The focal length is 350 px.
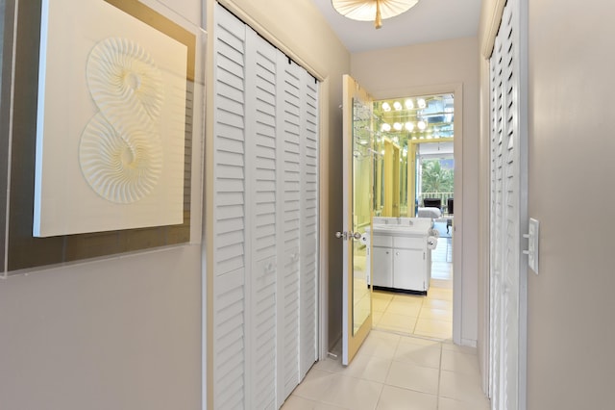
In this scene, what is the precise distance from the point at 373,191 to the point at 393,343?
4.26 ft

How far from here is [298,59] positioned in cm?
216

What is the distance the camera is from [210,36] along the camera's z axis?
137cm

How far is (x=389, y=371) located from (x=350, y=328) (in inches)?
15.4

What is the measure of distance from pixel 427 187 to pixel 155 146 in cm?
687

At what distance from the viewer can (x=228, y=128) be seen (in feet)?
4.99

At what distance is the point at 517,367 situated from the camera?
1.07 meters

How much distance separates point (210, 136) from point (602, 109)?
3.95ft

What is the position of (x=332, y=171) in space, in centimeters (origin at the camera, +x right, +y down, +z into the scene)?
(20, -26, 279)

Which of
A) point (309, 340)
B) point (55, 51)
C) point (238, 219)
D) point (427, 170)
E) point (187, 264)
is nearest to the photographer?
point (55, 51)

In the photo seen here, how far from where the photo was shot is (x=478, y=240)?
2.84m

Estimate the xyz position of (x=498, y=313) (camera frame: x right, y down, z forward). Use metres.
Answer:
(0.88, 0.50, 1.61)

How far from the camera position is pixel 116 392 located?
103 cm

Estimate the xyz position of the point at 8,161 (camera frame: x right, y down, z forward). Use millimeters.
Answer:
(-643, -94, 752)

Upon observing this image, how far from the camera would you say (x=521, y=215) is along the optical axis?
1.05 meters

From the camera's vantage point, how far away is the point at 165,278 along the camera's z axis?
120 cm

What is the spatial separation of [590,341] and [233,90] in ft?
4.80

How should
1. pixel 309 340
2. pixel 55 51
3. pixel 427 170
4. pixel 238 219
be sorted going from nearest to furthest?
1. pixel 55 51
2. pixel 238 219
3. pixel 309 340
4. pixel 427 170

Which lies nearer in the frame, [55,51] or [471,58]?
[55,51]

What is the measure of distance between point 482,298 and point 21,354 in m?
2.40

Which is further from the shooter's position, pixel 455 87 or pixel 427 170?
pixel 427 170

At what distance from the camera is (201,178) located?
132 cm

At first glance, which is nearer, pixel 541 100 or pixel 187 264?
pixel 541 100
